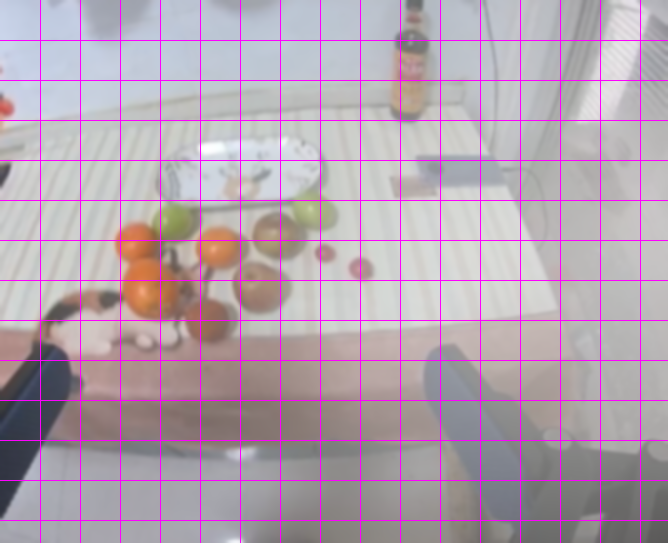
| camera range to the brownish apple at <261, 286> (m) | 0.52 |
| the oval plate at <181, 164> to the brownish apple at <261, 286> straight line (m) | 0.32 |
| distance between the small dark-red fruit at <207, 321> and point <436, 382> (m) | 0.43 |
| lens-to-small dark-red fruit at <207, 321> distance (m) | 0.50 |
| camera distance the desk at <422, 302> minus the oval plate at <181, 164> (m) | -0.12 |
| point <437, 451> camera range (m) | 1.19 |
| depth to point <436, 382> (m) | 0.11 |
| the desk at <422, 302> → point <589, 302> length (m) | 0.31 |
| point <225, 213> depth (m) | 0.65 |
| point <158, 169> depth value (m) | 0.66 |
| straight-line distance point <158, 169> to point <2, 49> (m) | 0.43 |
